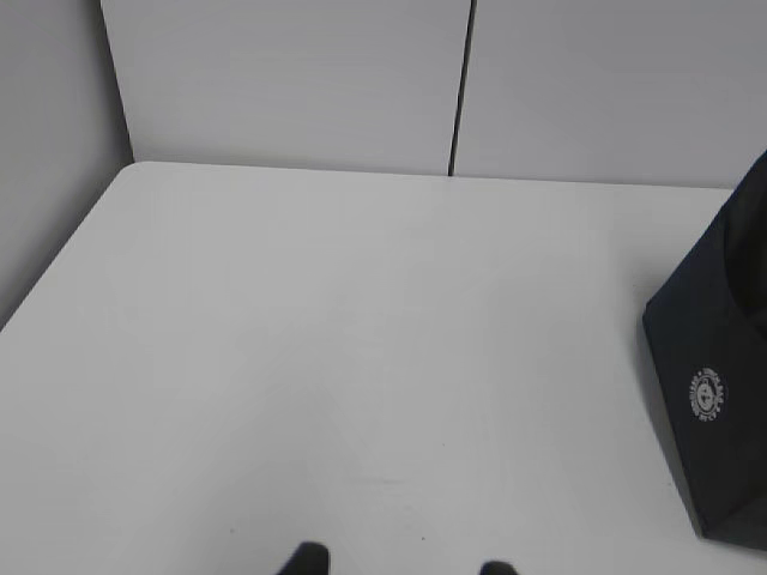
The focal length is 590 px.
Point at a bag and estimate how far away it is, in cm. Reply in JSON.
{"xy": [704, 320], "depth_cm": 36.5}
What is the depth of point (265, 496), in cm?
34.1
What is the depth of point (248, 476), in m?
0.349
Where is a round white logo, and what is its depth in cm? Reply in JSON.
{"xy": [707, 388], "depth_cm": 34.8}
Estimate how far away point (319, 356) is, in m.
0.414
